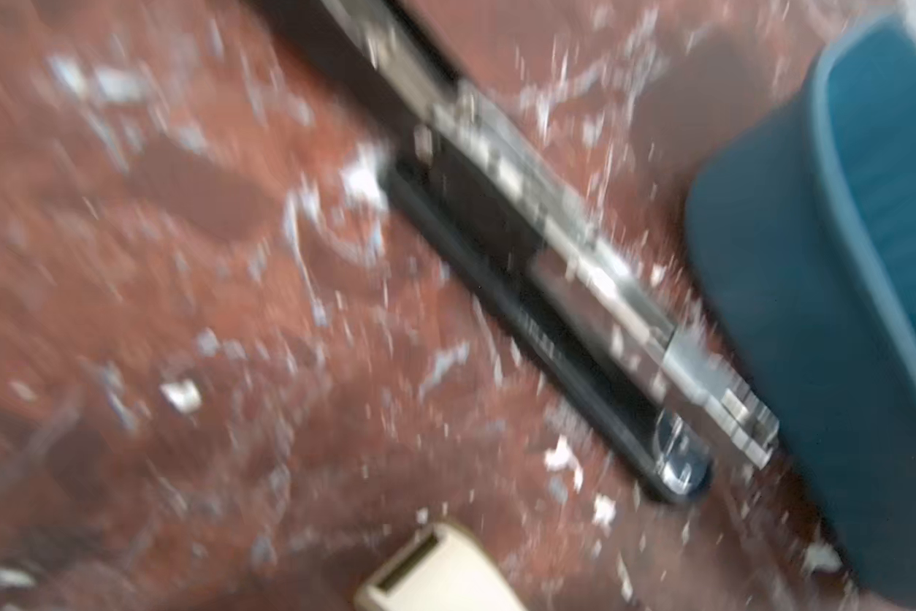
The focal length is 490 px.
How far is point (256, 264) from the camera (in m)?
0.126
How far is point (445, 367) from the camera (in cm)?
14.8
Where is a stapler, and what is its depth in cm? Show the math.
Position in the image: (499, 215)
Edges: (432, 246), (536, 153)
Apparent span = sqrt((536 - 432)^2 + (246 - 153)^2) = 140 px
Physical span ≈ 4.0 cm
Distance from the camera = focal length * physical span / apparent span = 490 * 4.0 / 140 = 14.0 cm
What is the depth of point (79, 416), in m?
0.103
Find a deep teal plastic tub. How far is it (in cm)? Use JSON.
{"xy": [869, 288], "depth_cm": 15.6}
